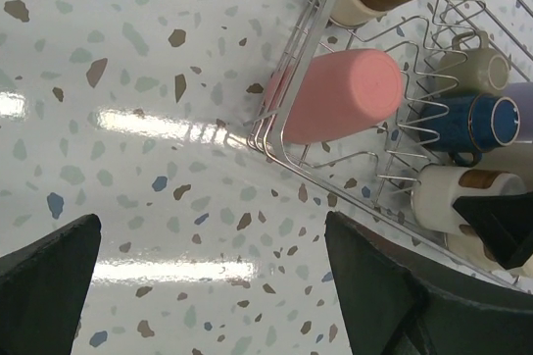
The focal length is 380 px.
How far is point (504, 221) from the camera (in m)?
0.33
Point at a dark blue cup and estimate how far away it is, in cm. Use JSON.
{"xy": [479, 124], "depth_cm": 38.2}
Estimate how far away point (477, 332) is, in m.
0.06
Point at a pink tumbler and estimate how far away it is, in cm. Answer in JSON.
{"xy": [351, 89], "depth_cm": 27.0}
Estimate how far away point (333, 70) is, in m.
0.28
